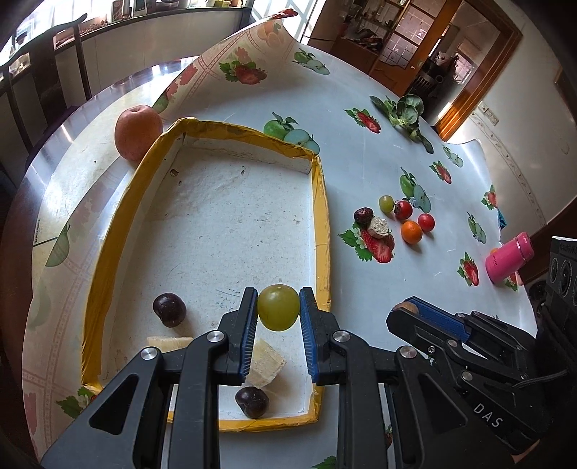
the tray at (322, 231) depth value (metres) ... 0.220
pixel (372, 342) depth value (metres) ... 0.207
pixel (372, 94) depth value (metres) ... 0.436
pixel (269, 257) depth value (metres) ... 0.224
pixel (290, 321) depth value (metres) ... 0.117
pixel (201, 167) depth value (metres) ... 0.251
